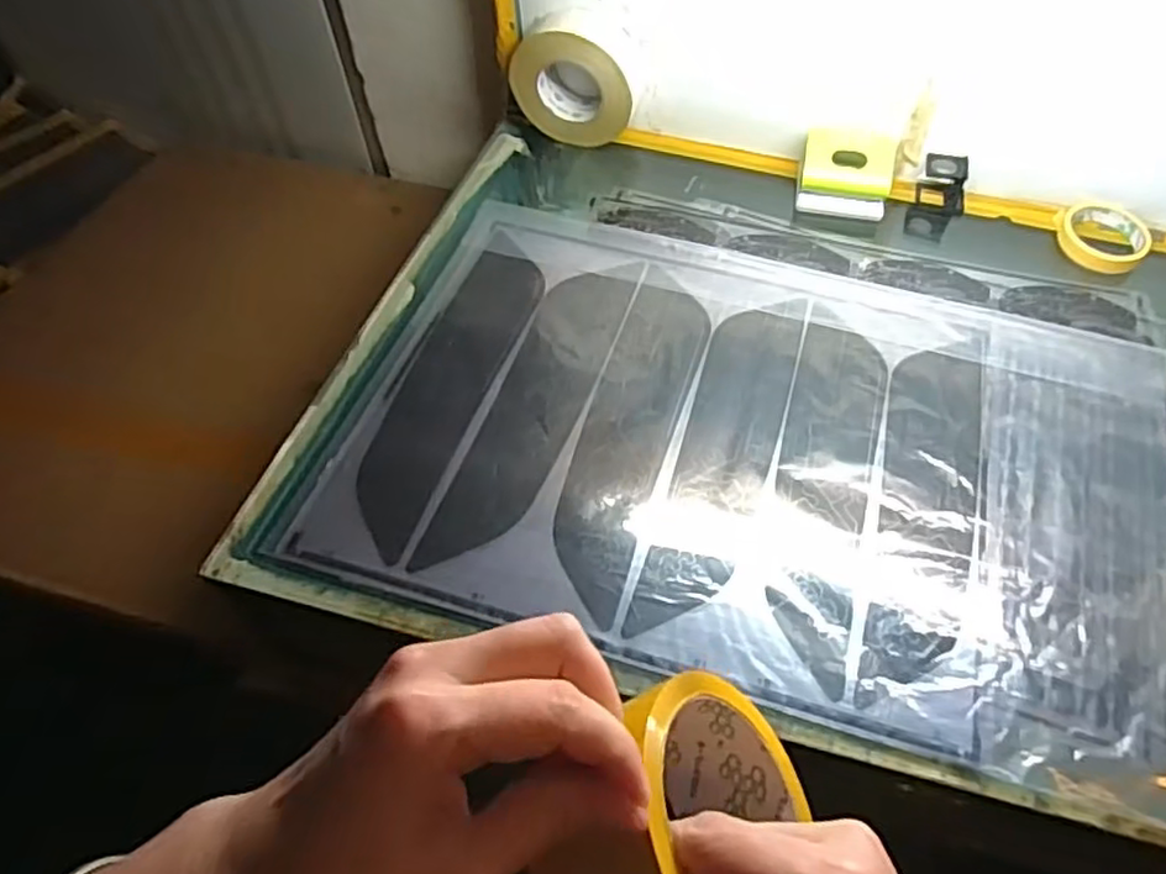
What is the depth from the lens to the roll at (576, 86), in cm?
90.7
